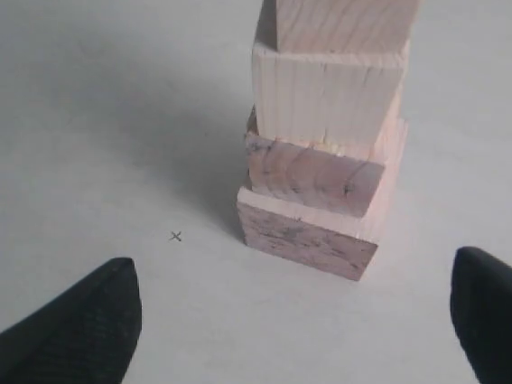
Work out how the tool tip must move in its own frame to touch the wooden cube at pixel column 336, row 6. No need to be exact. Right: 1 cm, then up: 7 cm, then forward: 2 cm
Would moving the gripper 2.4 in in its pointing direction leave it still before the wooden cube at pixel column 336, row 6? No
